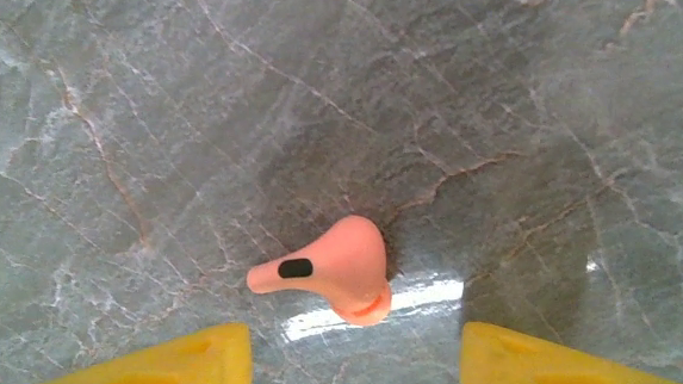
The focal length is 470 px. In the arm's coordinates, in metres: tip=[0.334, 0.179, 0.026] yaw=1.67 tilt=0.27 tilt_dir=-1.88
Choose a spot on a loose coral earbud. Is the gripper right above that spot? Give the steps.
Loose coral earbud: pixel (331, 271)
Where the gripper would land: (361, 328)
Offset right in the image ~ -0.005 m
Offset up in the image ~ 0.017 m
Image right, in the arm's axes = (cos(yaw), sin(yaw)) = (cos(1.67), sin(1.67)) = (-0.099, 0.995)
Image up, in the arm's axes = (-sin(yaw), cos(yaw)) = (-0.995, -0.099)
Move = offset right * image right + offset up * image up = -0.005 * (-0.099, 0.995) + 0.017 * (-0.995, -0.099) = (-0.016, -0.007) m
New position = tip + move = (0.334, 0.179) + (-0.016, -0.007) = (0.318, 0.172) m
Length of the move = sqrt((-0.016)**2 + (-0.007)**2) = 0.017 m
Lined up (within 0.02 m)? 0.017 < 0.02, so yes
